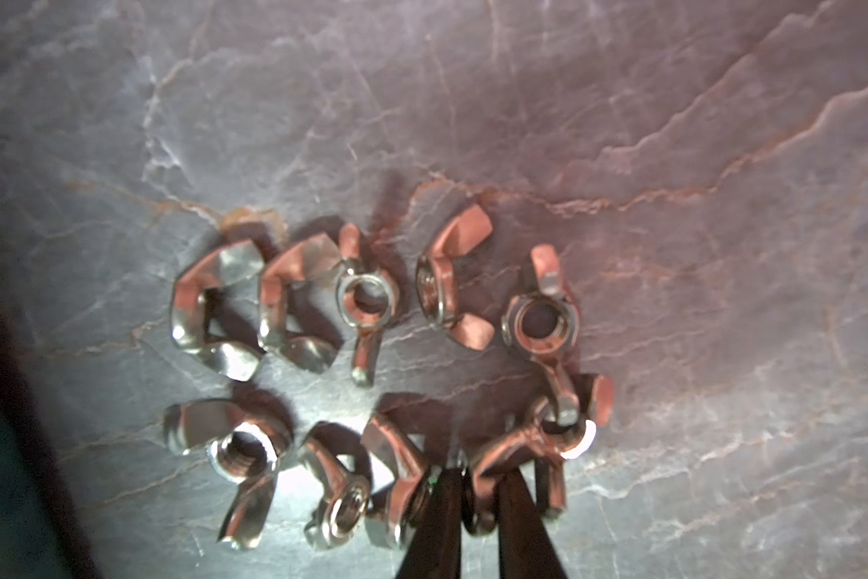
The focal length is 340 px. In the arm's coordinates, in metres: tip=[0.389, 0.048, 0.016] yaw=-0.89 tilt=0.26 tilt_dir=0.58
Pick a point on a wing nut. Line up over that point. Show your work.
Wing nut: pixel (501, 454)
Where the gripper would land: (478, 490)
Gap right in the image: about 0.006 m
Gap up in the image: about 0.013 m
Image right, in the arm's axes = (cos(yaw), sin(yaw)) = (cos(-0.89), sin(-0.89)) = (0.629, -0.777)
Image up, in the arm's axes = (-sin(yaw), cos(yaw)) = (0.777, 0.629)
Move = gap right * image right + gap up * image up = 0.006 * (0.629, -0.777) + 0.013 * (0.777, 0.629) = (0.014, 0.004) m
Goal = tip + move = (0.389, 0.048) + (0.014, 0.004) = (0.403, 0.052) m
Distance to move = sqrt(0.014^2 + 0.004^2) = 0.015 m
Lined up before the move (within 0.02 m)? 0.015 < 0.02, so yes
